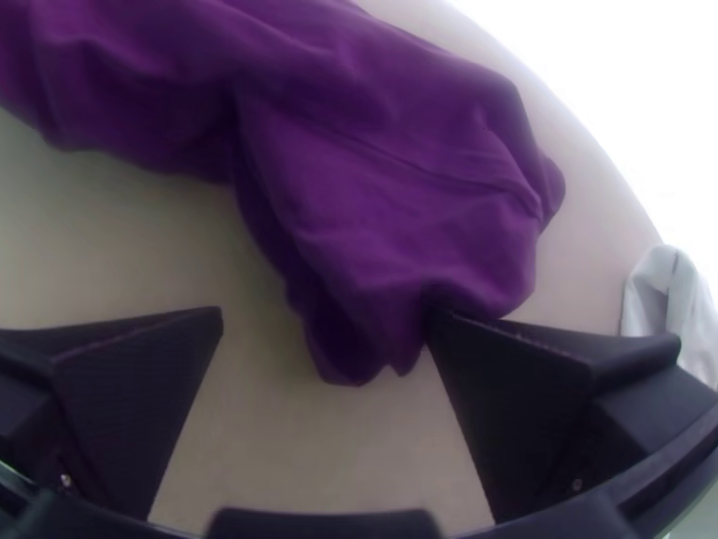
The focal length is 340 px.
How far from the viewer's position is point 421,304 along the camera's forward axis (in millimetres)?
105

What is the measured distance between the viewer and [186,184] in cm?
14.2

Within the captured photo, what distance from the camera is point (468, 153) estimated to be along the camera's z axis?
0.118 metres

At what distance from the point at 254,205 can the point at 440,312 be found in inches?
2.76

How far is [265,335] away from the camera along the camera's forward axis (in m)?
0.139

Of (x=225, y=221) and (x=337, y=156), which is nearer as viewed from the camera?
(x=337, y=156)

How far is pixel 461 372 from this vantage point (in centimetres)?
8.9

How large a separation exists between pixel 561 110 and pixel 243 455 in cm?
36.2

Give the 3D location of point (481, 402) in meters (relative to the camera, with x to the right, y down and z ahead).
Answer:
(0.031, 0.034, 0.079)

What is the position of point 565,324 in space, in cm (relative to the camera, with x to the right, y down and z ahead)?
(13.8, 4.0, 19.6)

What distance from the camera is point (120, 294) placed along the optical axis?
12.1 centimetres

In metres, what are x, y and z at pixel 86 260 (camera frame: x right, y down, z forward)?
(-0.121, 0.000, 0.118)

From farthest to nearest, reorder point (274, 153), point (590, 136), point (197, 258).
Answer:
point (590, 136)
point (197, 258)
point (274, 153)

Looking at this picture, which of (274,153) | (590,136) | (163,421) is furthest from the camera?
(590,136)

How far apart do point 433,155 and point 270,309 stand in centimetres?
9.0

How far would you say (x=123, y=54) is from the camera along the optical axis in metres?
0.073

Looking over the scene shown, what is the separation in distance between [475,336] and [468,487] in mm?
127

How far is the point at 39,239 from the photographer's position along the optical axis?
110 millimetres

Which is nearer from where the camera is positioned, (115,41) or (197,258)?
(115,41)

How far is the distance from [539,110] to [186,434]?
13.19 inches

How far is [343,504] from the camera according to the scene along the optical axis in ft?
0.431

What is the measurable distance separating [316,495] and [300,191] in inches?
5.09

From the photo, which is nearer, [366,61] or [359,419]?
[366,61]
